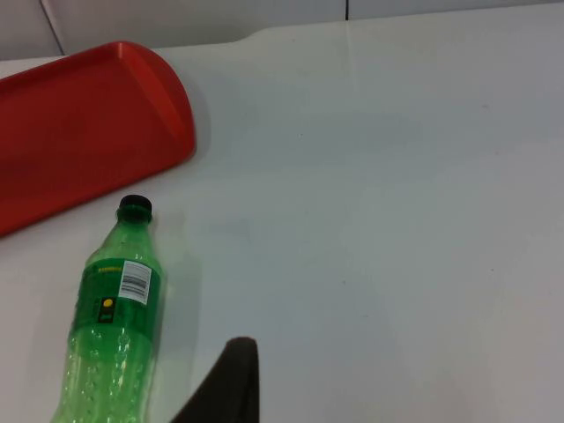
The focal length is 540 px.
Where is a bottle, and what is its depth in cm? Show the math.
Position in the image: (108, 367)
Edge pixels: (76, 305), (155, 320)
Apparent size = sqrt((155 - 76)^2 + (320 - 305)^2) = 80 px
Real size: about 5.9 cm
Distance = focal length * real size / apparent size = 540 * 5.9 / 80 = 39.8 cm
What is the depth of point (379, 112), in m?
0.603
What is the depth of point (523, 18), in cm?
69.8
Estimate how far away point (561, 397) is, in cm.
38.7
